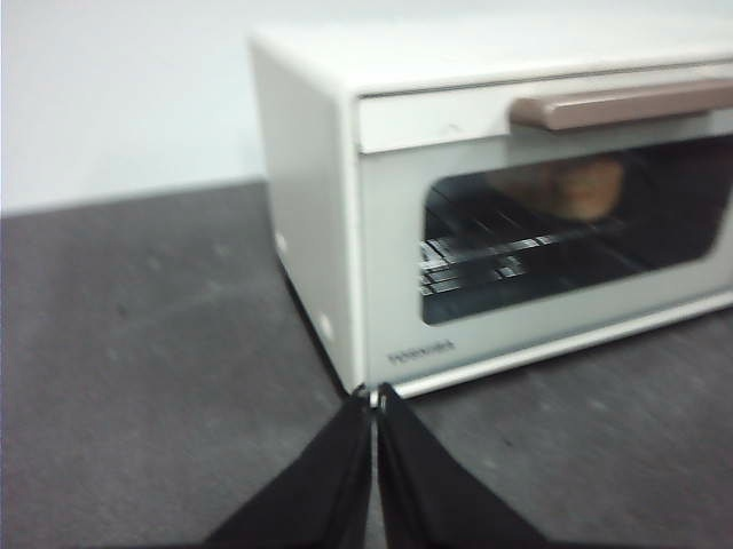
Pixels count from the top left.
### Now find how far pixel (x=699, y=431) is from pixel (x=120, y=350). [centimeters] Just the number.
39.5

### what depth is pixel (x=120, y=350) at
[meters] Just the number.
0.391

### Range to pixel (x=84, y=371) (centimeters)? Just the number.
37.2

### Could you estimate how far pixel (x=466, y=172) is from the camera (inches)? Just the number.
9.9

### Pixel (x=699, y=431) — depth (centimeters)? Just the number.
31.5

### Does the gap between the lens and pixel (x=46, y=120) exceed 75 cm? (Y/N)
N

